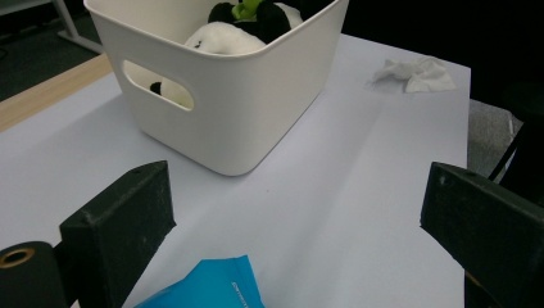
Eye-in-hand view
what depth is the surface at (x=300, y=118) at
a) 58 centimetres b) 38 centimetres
b
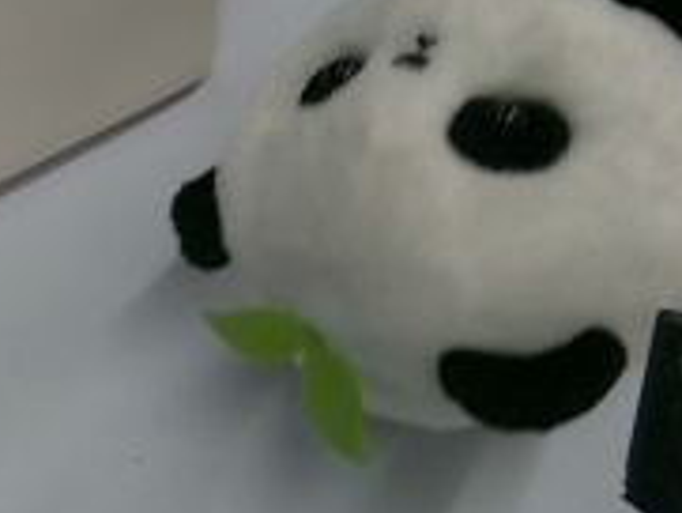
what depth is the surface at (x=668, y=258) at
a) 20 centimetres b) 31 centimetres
a
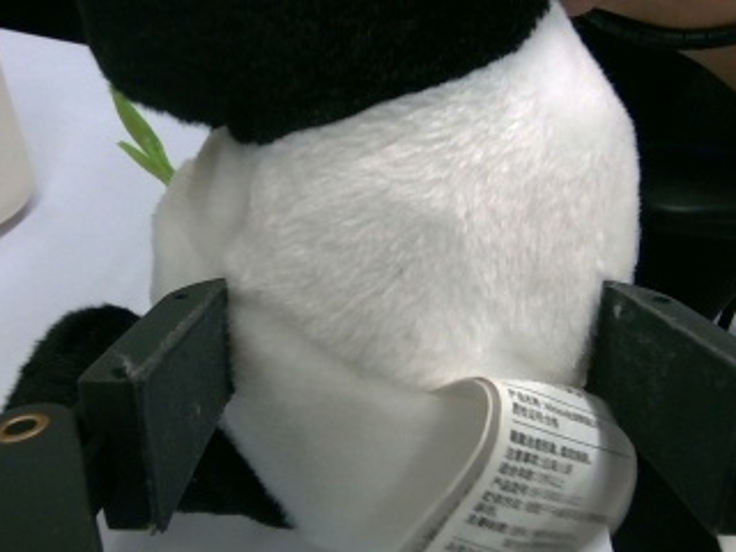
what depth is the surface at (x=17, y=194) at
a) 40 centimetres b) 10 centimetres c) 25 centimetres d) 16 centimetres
c
